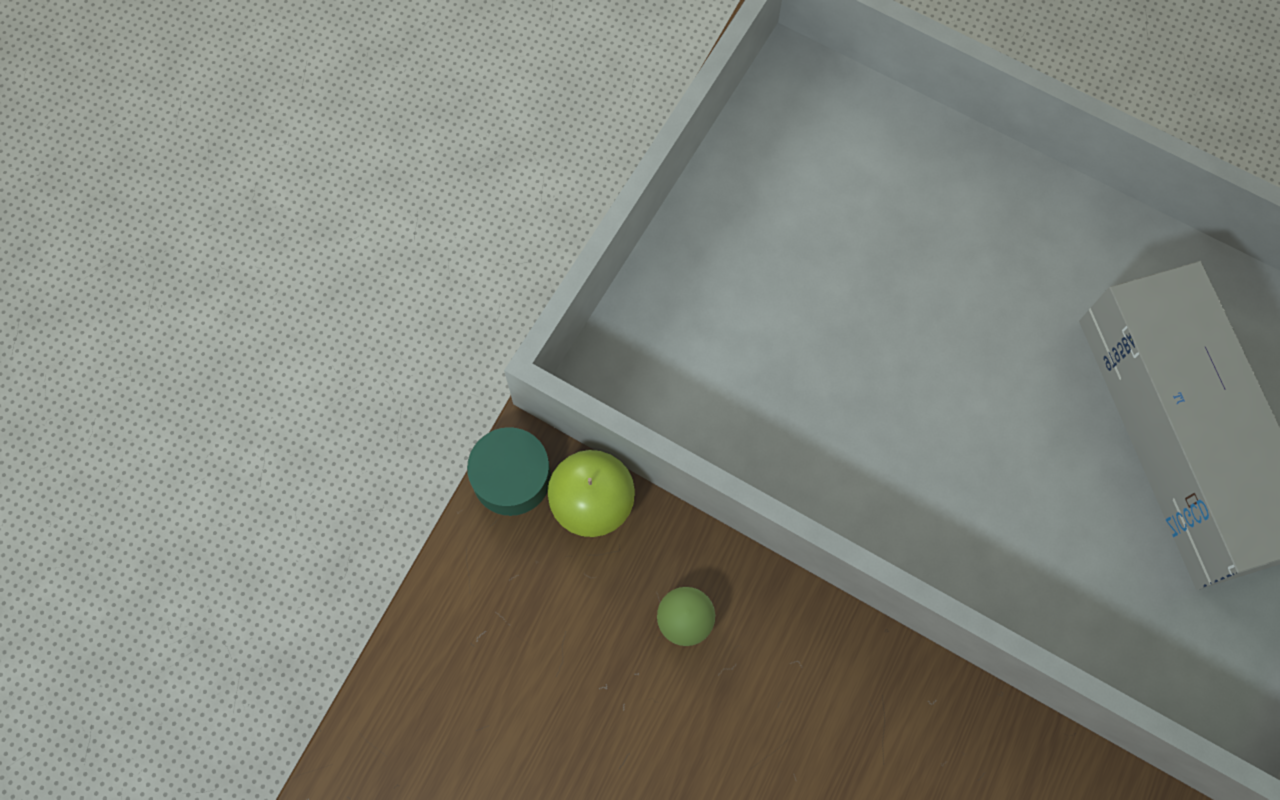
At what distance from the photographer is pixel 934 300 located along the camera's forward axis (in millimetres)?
983

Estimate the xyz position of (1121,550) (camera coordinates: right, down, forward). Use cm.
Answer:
(34.3, 10.7, 92.4)

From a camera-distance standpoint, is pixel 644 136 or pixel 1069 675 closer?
pixel 1069 675

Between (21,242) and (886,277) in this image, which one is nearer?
(886,277)

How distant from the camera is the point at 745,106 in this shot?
103.3 centimetres

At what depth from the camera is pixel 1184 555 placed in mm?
917

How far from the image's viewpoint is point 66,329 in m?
1.69

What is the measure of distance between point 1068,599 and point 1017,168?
1.112 ft

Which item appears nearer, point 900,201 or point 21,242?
point 900,201

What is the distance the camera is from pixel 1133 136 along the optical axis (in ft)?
3.11

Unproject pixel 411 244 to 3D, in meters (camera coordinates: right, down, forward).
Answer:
(-0.306, -0.208, 1.734)

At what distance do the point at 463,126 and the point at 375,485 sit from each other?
518mm

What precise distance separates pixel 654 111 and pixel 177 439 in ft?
2.53

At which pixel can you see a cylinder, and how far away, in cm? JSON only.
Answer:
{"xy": [509, 471], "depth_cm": 91.1}

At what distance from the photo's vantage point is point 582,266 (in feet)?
2.99

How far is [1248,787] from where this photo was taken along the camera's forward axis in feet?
2.64

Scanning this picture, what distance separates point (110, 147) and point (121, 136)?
0.070 feet

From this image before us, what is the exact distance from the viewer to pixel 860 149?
1022 millimetres
